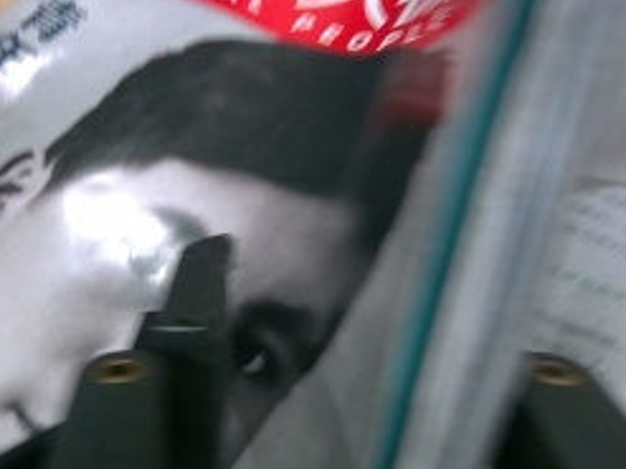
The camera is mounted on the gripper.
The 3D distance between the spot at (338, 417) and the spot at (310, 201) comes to 1.9 in.
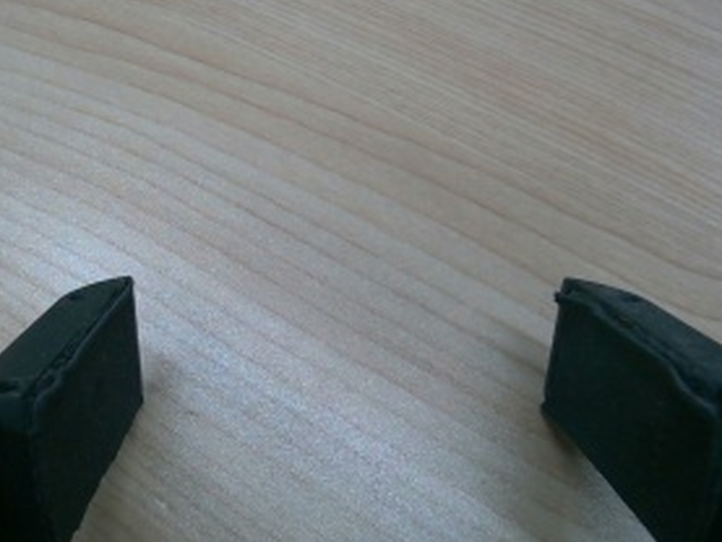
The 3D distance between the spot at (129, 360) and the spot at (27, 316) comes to 1.6 in.
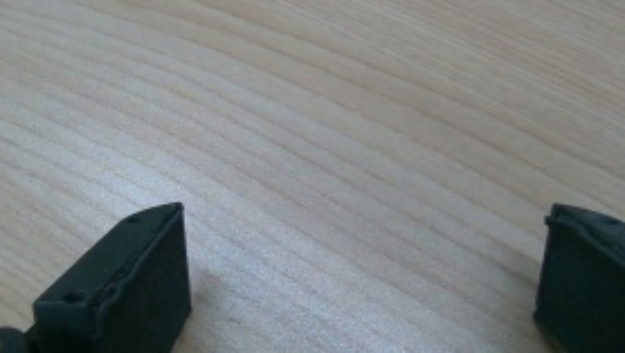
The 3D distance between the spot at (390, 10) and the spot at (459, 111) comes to 1.7 in.
